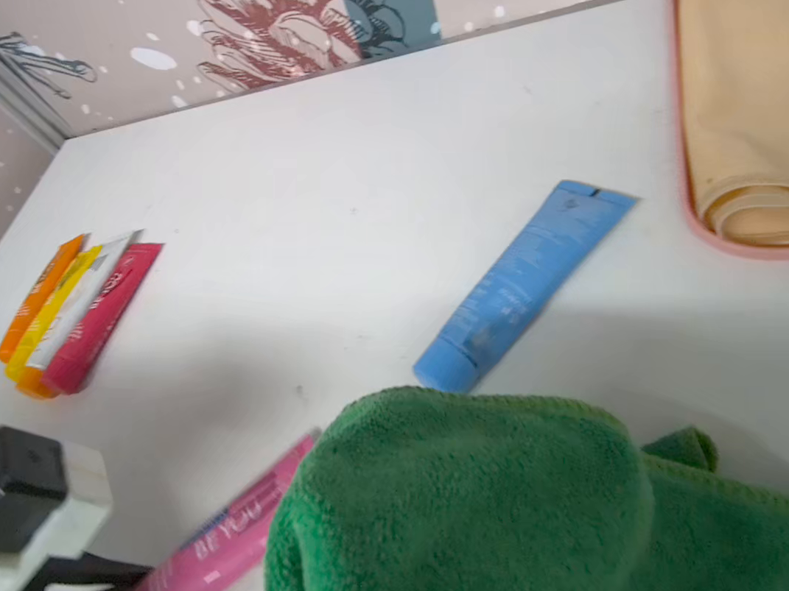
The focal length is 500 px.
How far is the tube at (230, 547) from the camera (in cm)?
25.4
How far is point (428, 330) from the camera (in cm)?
30.1
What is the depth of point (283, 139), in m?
0.478
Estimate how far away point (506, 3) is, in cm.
43.9
